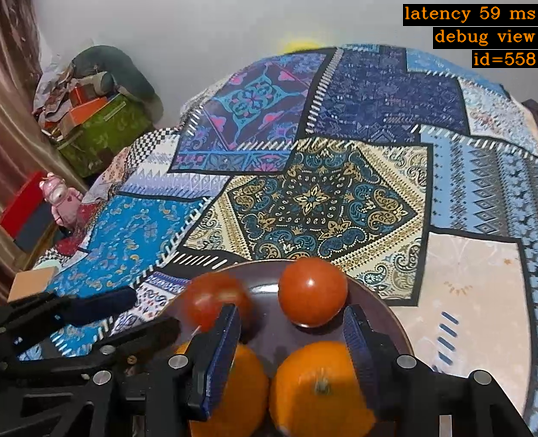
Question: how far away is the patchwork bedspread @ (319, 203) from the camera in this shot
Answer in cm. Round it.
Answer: 26

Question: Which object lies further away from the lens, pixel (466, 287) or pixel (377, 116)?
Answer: pixel (377, 116)

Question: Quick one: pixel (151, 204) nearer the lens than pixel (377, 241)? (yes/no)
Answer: no

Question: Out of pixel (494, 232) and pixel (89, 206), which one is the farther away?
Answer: pixel (89, 206)

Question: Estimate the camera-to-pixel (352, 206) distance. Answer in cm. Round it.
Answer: 24

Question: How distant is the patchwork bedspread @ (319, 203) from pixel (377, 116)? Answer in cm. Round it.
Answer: 15

